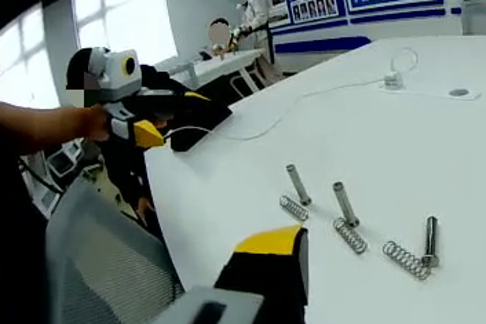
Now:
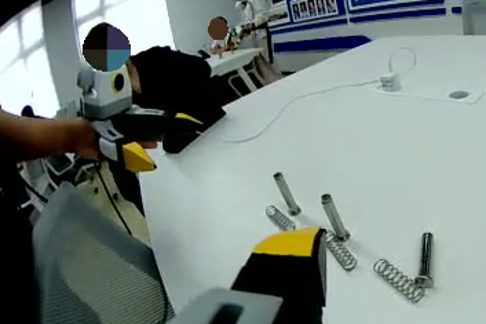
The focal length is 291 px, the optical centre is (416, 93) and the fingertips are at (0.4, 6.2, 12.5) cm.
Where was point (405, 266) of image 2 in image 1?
[412, 247]
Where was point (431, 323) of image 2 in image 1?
[438, 301]
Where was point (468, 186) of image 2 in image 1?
[470, 176]
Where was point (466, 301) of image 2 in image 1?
[471, 277]
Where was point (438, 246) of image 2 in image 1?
[442, 228]
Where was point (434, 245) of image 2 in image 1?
[438, 228]
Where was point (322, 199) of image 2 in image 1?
[334, 187]
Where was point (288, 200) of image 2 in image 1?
[299, 191]
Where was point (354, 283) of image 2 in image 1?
[364, 265]
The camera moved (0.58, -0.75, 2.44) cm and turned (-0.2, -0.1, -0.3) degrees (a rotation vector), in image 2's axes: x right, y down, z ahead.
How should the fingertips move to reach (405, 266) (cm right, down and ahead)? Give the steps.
In image 1: (412, 247)
Lens distortion: too large to triangulate
Depth ≈ 23.1 cm
Right of the camera ≈ -1.0 cm
Down from the camera ≈ 15.8 cm
Offset = (right, down, depth) - fingertips = (-1.0, 15.8, 23.1) - (0.4, 6.2, 12.5) = (-1.4, 9.6, 10.6) cm
Between the fingers? no
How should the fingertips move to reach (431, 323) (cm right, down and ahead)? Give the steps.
In image 1: (438, 301)
Lens distortion: too large to triangulate
Depth ≈ 17.2 cm
Right of the camera ≈ 1.1 cm
Down from the camera ≈ 17.7 cm
Offset = (right, down, depth) - fingertips = (1.1, 17.7, 17.2) - (0.4, 6.2, 12.5) = (0.7, 11.5, 4.7) cm
Between the fingers? no
